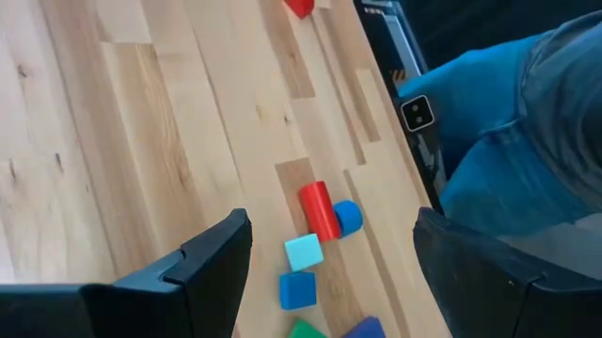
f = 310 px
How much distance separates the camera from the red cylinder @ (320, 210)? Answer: 31.6 cm.
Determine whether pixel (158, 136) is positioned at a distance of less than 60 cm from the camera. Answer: Yes.
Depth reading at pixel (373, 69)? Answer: 46.3 cm.
